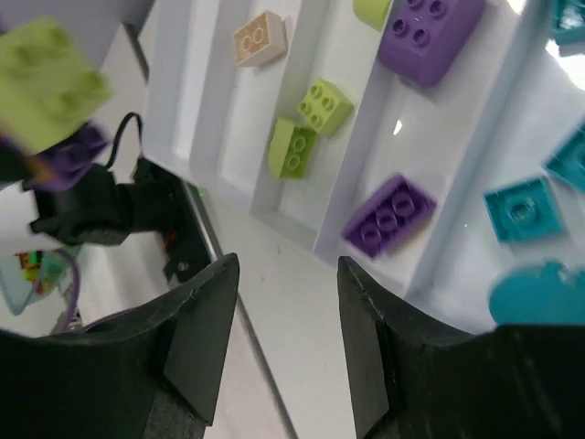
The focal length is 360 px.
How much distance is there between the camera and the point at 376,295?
0.10 metres

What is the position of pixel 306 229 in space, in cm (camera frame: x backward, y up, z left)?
(-32.4, -1.0, -0.6)

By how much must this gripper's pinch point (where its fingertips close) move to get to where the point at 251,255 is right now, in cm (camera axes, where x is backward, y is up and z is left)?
(-23.5, -2.2, 4.6)

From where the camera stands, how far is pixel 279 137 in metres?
0.30

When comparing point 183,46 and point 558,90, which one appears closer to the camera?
point 558,90

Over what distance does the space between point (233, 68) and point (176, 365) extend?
0.35 metres

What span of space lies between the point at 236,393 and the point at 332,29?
390 mm

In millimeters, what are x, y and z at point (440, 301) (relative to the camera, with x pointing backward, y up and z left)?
(-251, -59, -99)

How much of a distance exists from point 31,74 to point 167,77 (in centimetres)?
35.4

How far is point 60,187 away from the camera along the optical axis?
13.6 cm

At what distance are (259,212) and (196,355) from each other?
0.803 feet

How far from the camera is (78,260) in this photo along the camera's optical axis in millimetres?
749

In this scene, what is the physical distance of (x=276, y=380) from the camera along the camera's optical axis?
371 mm

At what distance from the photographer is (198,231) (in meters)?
0.43

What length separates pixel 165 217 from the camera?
445 mm

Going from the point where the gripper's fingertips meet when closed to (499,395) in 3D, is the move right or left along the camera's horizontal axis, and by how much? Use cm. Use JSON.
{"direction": "right", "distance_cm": 2.4}

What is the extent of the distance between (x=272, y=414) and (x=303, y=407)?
47mm

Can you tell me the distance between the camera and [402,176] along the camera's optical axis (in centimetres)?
24.5

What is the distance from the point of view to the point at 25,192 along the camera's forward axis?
348mm

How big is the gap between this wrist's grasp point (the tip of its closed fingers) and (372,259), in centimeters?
12.4

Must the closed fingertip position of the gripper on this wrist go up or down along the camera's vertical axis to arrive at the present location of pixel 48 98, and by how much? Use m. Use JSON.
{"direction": "up", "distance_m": 0.056}

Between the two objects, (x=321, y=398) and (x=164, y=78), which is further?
(x=164, y=78)

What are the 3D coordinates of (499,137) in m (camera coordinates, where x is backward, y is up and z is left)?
(-0.219, 0.049, -0.123)

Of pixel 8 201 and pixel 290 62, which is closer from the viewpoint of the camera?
pixel 290 62

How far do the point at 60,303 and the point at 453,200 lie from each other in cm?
93.3

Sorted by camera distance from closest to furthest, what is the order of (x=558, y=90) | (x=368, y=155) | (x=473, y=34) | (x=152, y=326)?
1. (x=152, y=326)
2. (x=558, y=90)
3. (x=473, y=34)
4. (x=368, y=155)

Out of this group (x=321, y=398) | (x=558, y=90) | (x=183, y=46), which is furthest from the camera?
(x=183, y=46)
